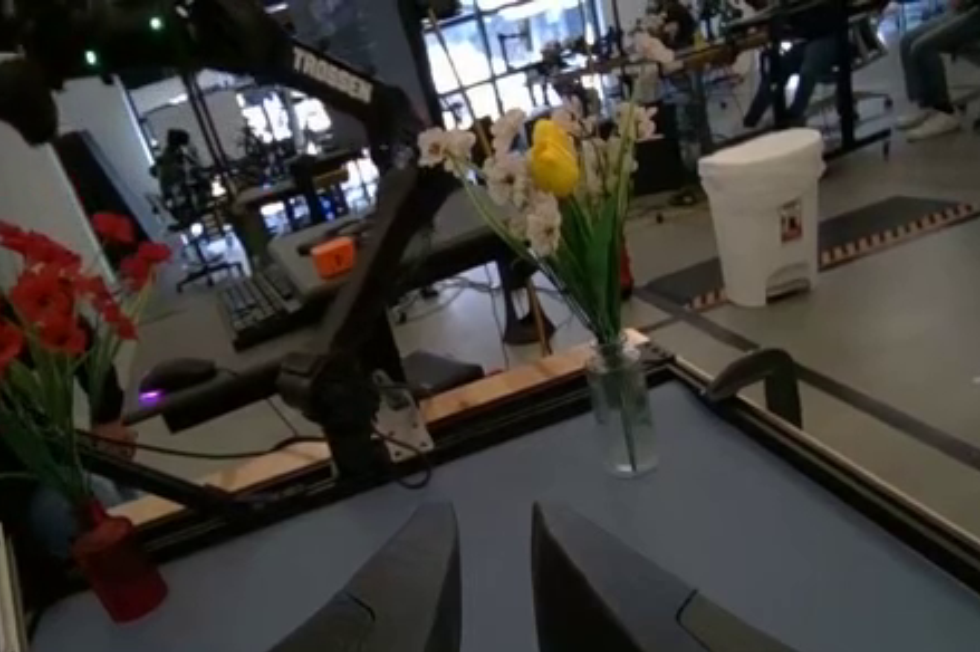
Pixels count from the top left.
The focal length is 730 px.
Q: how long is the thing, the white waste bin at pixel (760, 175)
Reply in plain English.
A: 0.627 meters.
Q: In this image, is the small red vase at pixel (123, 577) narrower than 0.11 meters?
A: Yes.
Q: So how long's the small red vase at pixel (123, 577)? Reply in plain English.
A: About 0.111 meters.
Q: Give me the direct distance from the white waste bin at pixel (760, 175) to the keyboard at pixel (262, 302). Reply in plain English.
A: About 2.287 meters, straight-line.
